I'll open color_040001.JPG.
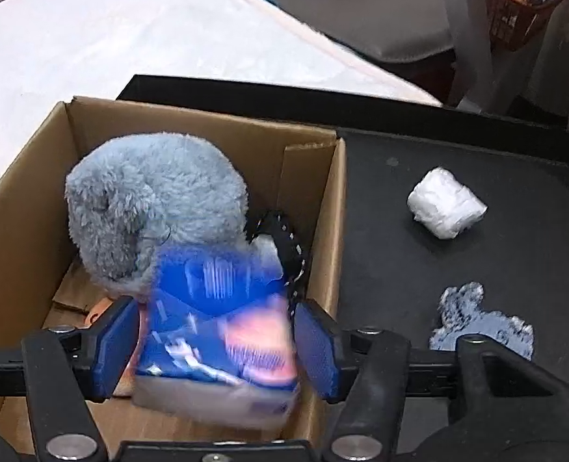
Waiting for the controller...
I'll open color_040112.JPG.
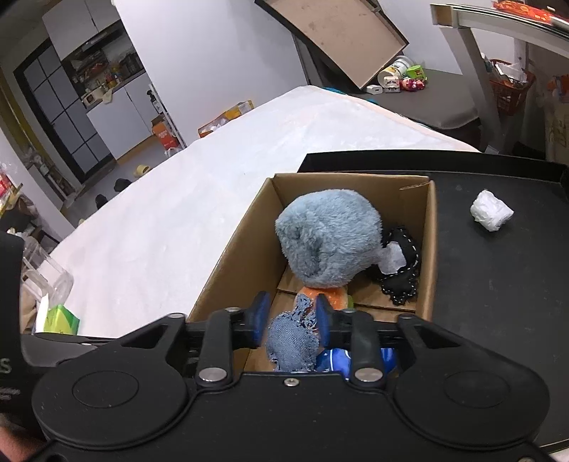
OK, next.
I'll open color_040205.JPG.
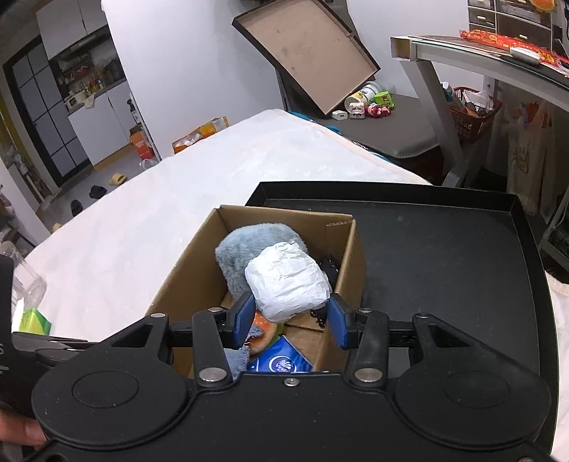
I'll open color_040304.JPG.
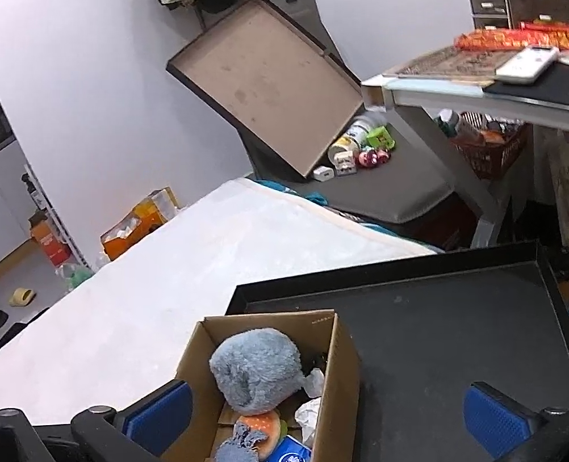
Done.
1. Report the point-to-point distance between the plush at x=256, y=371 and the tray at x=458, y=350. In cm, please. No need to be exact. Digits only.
21
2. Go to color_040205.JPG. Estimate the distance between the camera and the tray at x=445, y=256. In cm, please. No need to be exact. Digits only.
28
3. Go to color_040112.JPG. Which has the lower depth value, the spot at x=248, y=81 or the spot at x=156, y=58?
spot at x=156, y=58
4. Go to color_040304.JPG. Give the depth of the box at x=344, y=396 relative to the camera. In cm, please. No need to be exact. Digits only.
34
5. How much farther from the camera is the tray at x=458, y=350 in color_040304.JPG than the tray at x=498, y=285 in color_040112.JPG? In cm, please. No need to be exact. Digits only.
20
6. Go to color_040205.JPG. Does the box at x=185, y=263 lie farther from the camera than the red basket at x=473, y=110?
no
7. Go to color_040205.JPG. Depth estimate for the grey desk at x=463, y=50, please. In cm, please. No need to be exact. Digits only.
22
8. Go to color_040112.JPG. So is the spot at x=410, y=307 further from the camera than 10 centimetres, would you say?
yes
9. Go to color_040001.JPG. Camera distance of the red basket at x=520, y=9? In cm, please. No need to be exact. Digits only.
51
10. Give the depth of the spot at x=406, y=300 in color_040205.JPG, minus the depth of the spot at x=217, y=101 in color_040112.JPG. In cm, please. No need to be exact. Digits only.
-109
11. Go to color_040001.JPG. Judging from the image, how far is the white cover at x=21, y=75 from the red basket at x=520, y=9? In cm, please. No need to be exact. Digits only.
58
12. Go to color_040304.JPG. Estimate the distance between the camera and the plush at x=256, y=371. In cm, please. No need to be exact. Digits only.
35
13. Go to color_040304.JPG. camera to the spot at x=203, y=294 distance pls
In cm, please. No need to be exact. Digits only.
64
